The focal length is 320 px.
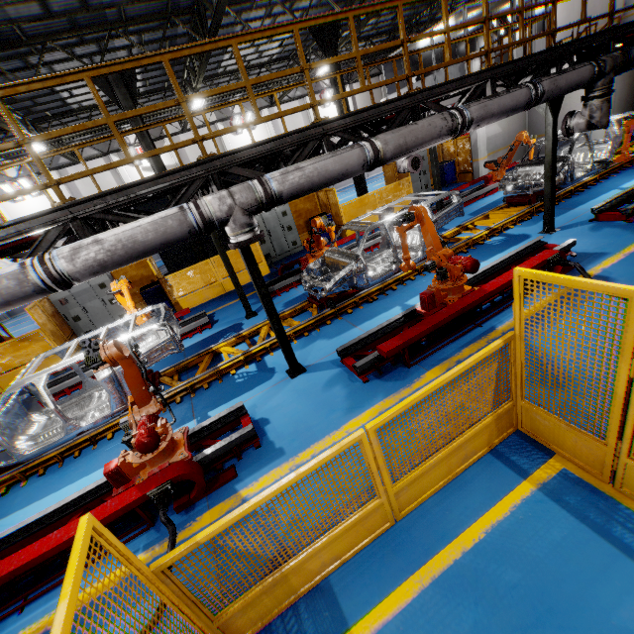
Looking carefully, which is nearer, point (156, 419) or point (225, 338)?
point (156, 419)

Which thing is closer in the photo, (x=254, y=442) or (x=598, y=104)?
(x=254, y=442)

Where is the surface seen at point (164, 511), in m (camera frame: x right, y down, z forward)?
(-1.92, 2.45, 3.99)

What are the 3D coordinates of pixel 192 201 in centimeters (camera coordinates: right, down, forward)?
(-175, -163, 447)

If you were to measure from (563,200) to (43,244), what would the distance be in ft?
44.9

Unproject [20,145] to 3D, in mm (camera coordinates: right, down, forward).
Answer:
(-3667, -2124, 3918)

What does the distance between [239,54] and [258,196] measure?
2021mm

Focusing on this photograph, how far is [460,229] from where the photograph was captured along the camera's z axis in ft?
34.7

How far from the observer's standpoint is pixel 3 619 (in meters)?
3.96

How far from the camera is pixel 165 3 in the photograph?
33.0ft

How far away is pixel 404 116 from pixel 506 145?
47.9 feet

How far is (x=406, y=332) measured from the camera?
5609 millimetres

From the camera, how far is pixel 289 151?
6.77m

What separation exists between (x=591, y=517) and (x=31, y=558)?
20.7ft

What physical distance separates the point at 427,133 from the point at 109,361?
20.5 feet

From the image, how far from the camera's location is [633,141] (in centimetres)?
1332

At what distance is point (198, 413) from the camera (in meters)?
6.43

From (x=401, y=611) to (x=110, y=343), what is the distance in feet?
14.9

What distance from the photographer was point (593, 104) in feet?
24.3

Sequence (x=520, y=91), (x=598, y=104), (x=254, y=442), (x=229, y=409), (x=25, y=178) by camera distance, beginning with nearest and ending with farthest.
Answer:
1. (x=254, y=442)
2. (x=229, y=409)
3. (x=520, y=91)
4. (x=598, y=104)
5. (x=25, y=178)

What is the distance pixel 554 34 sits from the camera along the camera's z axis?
22.4ft

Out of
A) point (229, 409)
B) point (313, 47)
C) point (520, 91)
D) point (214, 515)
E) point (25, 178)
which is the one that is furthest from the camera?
point (25, 178)
